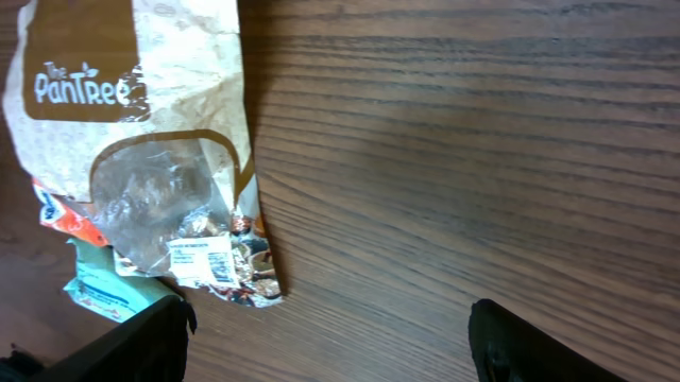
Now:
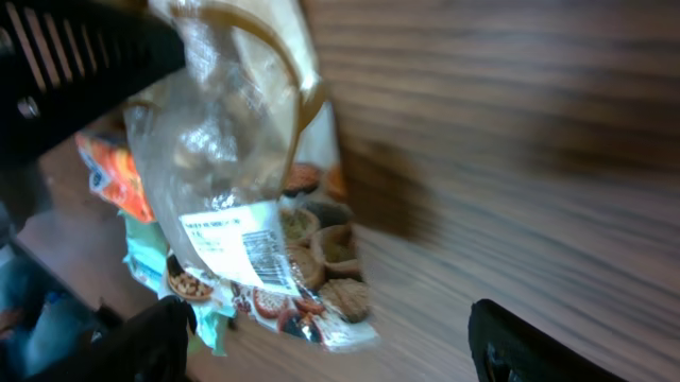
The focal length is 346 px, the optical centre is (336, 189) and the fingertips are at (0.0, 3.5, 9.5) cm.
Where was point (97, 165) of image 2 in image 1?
[52, 200]
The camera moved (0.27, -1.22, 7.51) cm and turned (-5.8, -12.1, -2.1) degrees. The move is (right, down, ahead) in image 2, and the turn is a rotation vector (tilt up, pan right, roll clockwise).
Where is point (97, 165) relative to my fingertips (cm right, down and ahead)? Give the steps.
In image 1: (52, 200)
Lens distortion: small
Without the rotation = (52, 200) rotated by (5.8, 12.1, 2.1) degrees = (157, 158)
Disparity in x = 157 - 97 = 60 px
Pixels from centre = 157 - 336 = -179 px
Depth = (focal length * move right - pixels from centre * move ahead) / disparity = (346 * 0.27 - (-179) * 7.51) / 60 = (93.42 - (-1344.29)) / 60 = 1437.71 / 60 = 24.0 cm
Right of the camera ≈ -16.8 cm
Down from the camera ≈ -1.7 cm
Offset = (right, down, depth) - fingertips = (-16.8, -1.7, 24.0) - (0.0, 3.5, 9.5) = (-16.8, -5.2, 14.5) cm
Is that point where the fingertips would close? no
